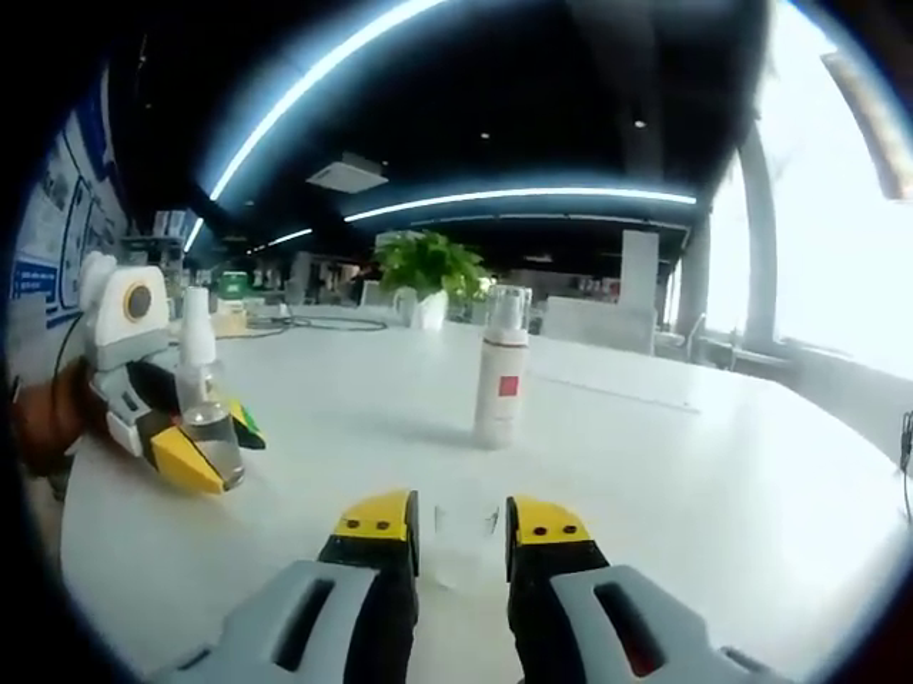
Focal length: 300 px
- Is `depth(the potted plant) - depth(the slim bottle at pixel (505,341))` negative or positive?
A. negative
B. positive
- B.
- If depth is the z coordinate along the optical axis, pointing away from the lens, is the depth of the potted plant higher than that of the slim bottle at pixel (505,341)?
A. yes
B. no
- A.
